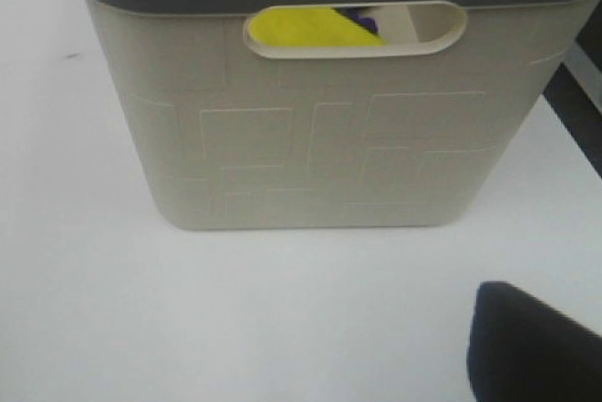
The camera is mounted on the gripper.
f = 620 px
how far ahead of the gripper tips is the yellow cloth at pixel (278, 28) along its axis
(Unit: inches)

14.4 in

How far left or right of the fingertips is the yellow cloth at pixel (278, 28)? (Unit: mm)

45 mm to the right

